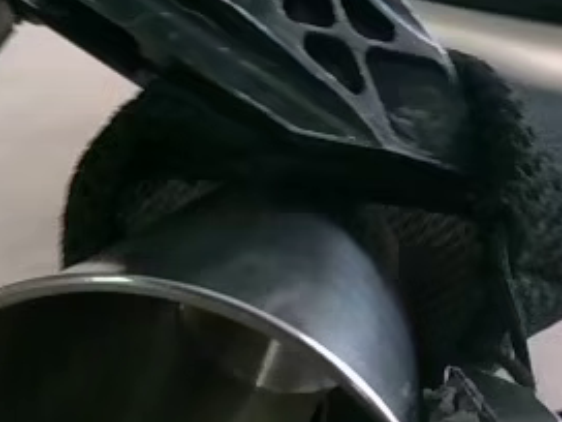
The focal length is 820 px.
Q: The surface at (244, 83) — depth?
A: Roughly 108 millimeters from the viewpoint.
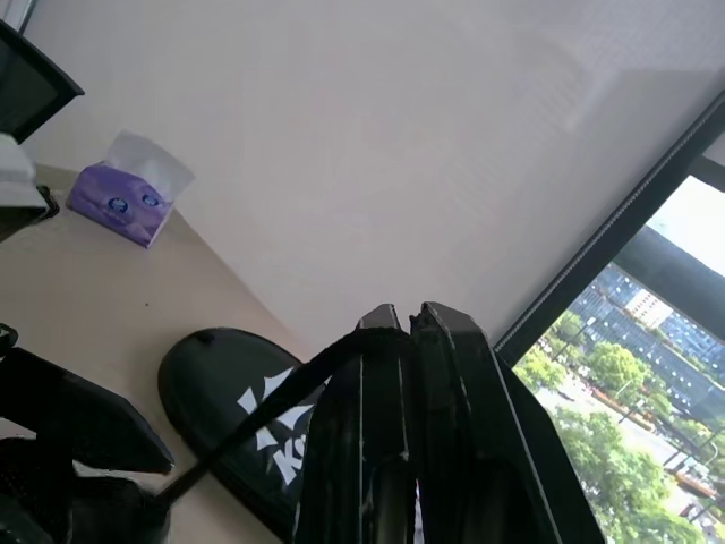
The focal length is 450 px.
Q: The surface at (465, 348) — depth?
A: Roughly 73 millimeters from the viewpoint.
